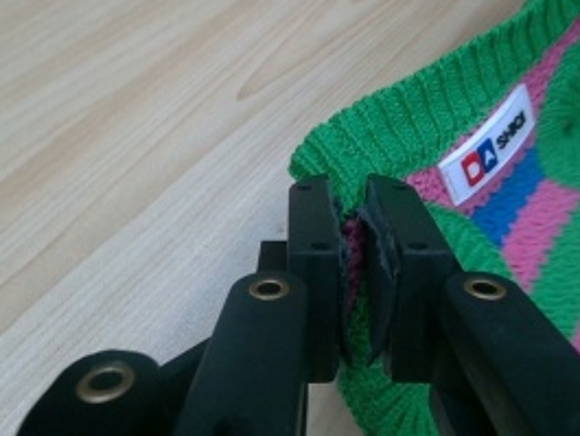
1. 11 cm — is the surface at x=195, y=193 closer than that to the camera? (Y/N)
N
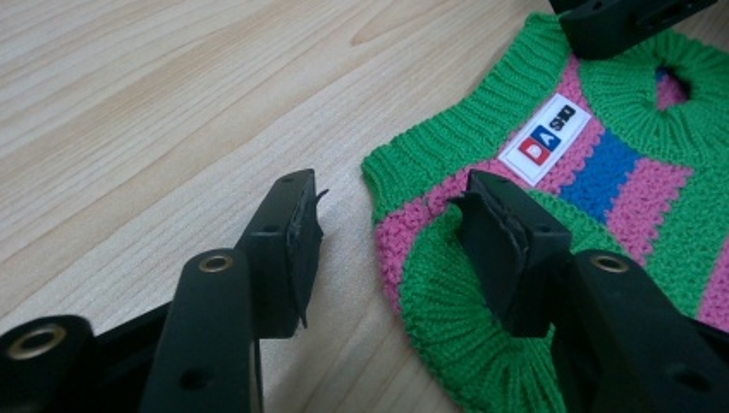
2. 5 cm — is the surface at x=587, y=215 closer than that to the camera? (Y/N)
N
